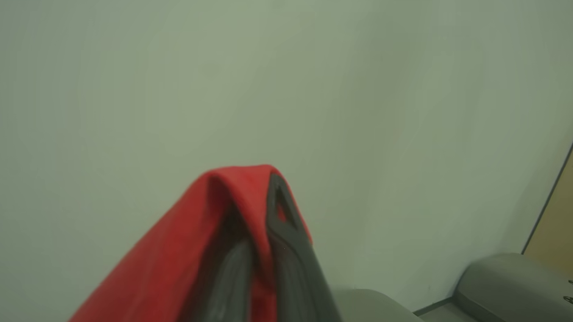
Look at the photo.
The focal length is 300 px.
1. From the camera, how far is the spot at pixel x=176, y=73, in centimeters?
In this image, the depth of the spot at pixel x=176, y=73 is roughly 34.1 cm.
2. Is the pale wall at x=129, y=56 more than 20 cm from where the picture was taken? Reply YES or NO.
YES
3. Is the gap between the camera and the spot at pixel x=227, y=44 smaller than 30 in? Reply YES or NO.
YES
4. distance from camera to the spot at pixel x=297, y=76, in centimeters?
The range from the camera to the spot at pixel x=297, y=76 is 42.0 cm.
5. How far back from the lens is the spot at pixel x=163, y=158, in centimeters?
In camera coordinates, the spot at pixel x=163, y=158 has a depth of 37.2 cm.
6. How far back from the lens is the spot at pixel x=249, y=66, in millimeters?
From the lens, the spot at pixel x=249, y=66 is about 382 mm away.
